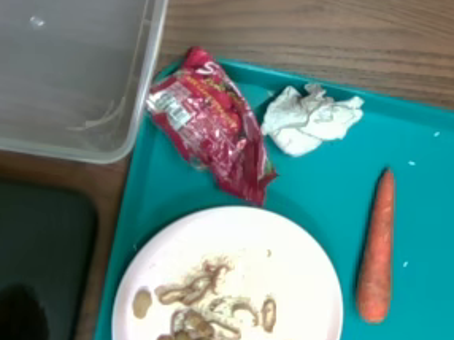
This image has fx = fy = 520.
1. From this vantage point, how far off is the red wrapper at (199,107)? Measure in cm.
Around 40.6 cm
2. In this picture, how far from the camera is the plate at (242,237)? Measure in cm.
Around 42.8 cm
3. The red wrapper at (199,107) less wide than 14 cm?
Yes
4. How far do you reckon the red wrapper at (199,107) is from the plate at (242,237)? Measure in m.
Around 0.114 m
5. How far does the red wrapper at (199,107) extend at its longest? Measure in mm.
Around 118 mm
